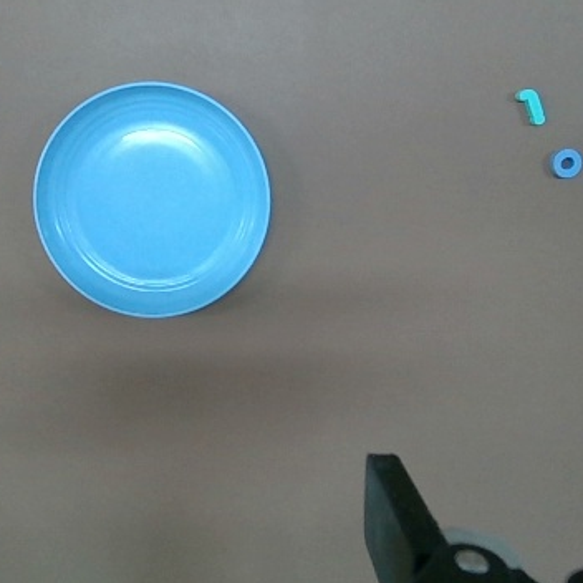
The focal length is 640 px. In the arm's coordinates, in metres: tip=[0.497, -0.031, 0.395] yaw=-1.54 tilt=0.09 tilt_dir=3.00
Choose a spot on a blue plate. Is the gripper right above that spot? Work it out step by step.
Blue plate: pixel (153, 178)
Spot straight below the gripper: (214, 217)
Gap right in the picture ≈ -0.051 m
Gap up in the picture ≈ 0.036 m
Picture right, in the arm's axes = (cos(yaw), sin(yaw)) = (cos(-1.54), sin(-1.54)) = (0.031, -1.000)
Picture up, in the arm's axes = (-sin(yaw), cos(yaw)) = (1.000, 0.031)
Move = gap right × picture right + gap up × picture up = -0.051 × (0.031, -1.000) + 0.036 × (1.000, 0.031) = (0.034, 0.052) m
Goal = tip + move = (0.497, -0.031) + (0.034, 0.052) = (0.531, 0.021) m
Distance to move = √(0.034² + 0.052²) = 0.062 m
Lined up (within 0.02 m)? 0.062 ≥ 0.02, so no
